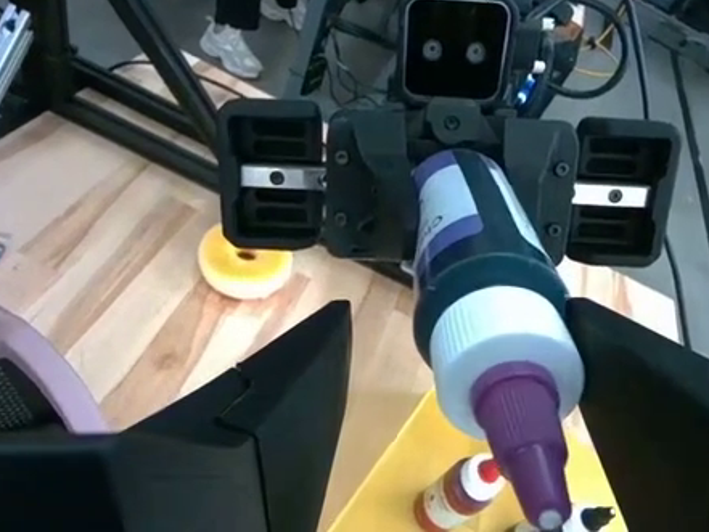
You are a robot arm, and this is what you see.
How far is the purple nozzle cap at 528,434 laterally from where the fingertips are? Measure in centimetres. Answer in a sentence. The off-center distance of the purple nozzle cap at 528,434 from the gripper centerline is 0.6 centimetres to the right.
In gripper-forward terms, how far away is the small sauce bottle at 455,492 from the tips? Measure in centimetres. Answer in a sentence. Ignoring sideways offset, the small sauce bottle at 455,492 is ahead of the fingertips along the tool axis by 18.1 centimetres.
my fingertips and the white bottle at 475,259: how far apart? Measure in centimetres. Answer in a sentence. The straight-line distance between the gripper tips and the white bottle at 475,259 is 1.5 centimetres.
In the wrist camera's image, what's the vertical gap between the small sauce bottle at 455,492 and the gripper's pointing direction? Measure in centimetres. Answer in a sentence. In the wrist view, the vertical jog that puts the tool tip in line with the small sauce bottle at 455,492 is 23.6 centimetres down.
